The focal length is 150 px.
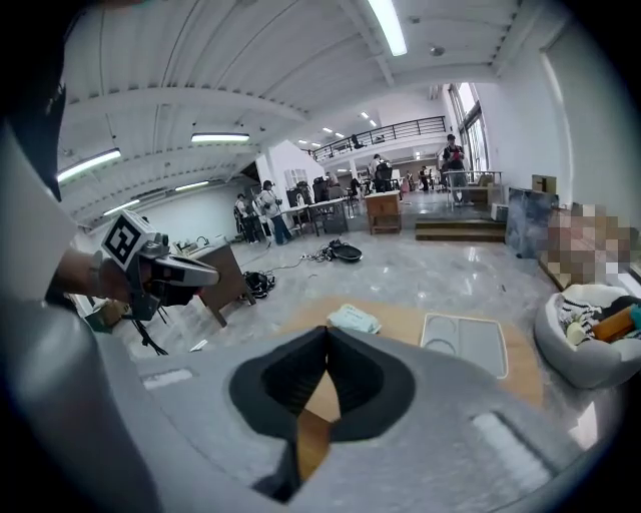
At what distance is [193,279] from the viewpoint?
0.188 m

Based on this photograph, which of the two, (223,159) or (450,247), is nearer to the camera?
(450,247)

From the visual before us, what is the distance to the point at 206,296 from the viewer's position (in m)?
1.241

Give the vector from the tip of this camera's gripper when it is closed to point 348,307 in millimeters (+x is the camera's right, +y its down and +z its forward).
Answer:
(116, 192, 540)

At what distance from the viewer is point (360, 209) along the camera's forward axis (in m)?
3.934

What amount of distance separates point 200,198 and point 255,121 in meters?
3.351

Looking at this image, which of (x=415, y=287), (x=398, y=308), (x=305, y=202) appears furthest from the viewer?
(x=305, y=202)

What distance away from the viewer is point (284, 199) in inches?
167.61

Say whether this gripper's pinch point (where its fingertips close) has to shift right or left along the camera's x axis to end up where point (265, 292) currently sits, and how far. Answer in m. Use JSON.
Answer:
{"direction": "left", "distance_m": 0.734}

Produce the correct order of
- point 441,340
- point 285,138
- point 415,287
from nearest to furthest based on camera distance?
point 441,340, point 415,287, point 285,138

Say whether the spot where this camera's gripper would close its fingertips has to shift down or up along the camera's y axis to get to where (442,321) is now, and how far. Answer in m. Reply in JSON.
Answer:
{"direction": "down", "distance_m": 0.176}

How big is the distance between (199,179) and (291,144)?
326.1 centimetres

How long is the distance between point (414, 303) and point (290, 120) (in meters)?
4.158

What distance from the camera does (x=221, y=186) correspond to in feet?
15.296

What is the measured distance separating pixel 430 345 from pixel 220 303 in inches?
67.87

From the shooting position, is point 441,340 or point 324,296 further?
point 324,296

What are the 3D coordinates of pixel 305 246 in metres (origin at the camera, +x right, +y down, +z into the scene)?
(-0.373, -0.107, 3.212)

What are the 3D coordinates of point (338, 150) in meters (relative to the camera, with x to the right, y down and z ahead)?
(0.524, -3.656, 4.882)

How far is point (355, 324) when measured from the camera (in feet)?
1.793

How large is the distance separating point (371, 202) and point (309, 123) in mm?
2286

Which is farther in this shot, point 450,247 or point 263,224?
point 263,224

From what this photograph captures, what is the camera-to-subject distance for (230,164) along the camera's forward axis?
4091 mm

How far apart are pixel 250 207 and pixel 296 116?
3.188 meters

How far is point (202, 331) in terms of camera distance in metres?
1.354

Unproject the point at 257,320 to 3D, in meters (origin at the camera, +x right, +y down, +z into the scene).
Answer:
(-0.674, 0.702, 1.413)

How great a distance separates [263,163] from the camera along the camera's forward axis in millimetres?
4110

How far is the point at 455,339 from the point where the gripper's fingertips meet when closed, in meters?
0.498
